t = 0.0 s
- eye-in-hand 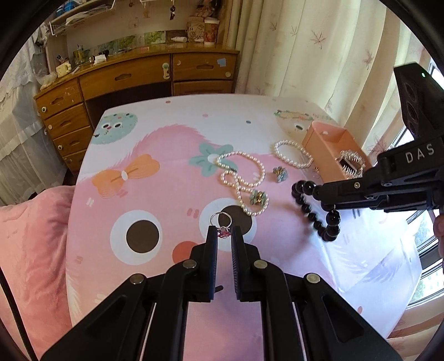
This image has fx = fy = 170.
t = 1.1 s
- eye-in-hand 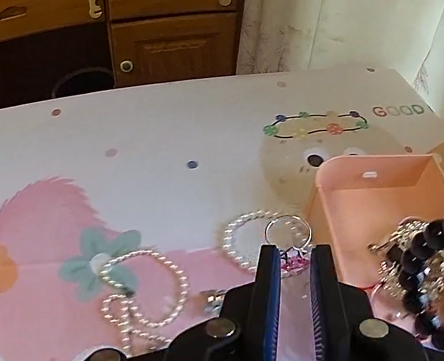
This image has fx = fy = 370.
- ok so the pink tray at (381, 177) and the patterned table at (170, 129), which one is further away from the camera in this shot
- The patterned table
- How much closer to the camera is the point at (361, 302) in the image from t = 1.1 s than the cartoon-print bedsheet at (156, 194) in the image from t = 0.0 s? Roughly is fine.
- 5 inches
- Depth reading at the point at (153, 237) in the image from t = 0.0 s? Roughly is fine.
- Roughly 7 inches
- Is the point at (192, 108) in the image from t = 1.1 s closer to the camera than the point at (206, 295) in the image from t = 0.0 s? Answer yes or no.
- No
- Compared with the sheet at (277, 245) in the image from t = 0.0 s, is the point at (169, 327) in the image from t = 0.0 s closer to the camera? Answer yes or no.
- Yes
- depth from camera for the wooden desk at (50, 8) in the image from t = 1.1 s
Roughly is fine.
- Roughly 30 inches
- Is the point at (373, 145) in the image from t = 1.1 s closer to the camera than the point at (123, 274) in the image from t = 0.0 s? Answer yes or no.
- No
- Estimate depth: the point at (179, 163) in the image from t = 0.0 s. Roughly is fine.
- Roughly 10 inches
